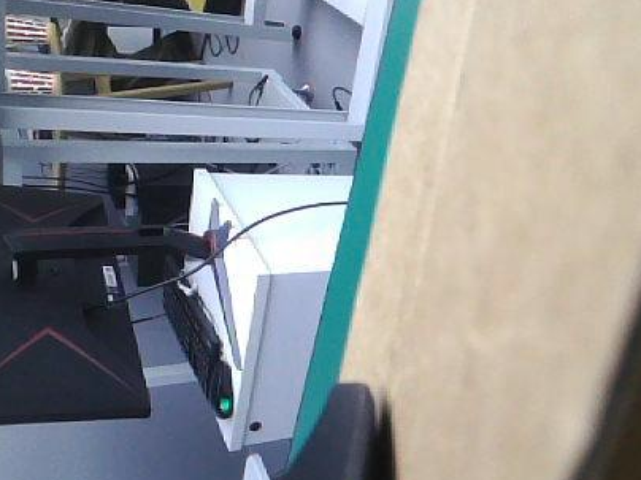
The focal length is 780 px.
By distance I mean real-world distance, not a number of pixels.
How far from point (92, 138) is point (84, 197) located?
219 millimetres

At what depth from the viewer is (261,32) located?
2.729 metres

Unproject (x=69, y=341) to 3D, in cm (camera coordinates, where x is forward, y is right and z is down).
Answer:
(144.1, -44.2, 18.0)

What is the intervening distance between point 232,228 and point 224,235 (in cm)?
3.3

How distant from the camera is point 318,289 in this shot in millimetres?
1521

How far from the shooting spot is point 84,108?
6.135 feet

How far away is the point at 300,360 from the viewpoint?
1598 millimetres

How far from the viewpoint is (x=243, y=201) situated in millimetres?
1673

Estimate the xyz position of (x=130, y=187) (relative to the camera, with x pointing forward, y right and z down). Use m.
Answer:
(2.058, -0.482, -0.134)

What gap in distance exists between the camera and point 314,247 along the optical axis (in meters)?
1.582

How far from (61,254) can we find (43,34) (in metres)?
2.335

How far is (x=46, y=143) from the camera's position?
1.928 m

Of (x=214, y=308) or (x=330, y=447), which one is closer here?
(x=330, y=447)

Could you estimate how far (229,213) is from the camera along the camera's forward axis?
163.2cm

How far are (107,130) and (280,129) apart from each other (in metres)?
0.407

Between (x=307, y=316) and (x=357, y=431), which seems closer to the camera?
(x=357, y=431)

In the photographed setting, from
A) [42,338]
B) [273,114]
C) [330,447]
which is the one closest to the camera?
[330,447]
